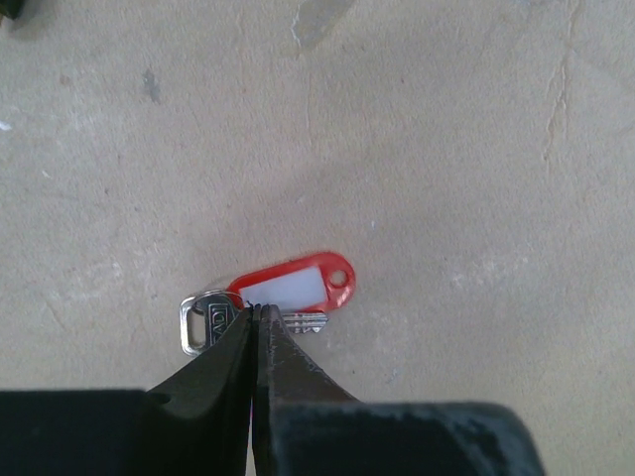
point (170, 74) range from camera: 142 mm
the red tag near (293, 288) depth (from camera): 153 mm
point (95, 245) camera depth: 144 mm
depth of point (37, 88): 135 mm
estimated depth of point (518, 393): 176 mm
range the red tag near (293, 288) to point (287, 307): 8 mm
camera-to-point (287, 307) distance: 154 mm
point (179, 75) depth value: 142 mm
